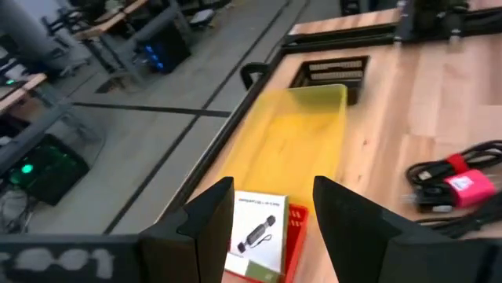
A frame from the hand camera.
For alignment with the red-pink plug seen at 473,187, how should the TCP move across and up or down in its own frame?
Right 26.3 centimeters and down 10.2 centimeters.
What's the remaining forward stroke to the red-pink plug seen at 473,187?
Around 17.9 centimeters.
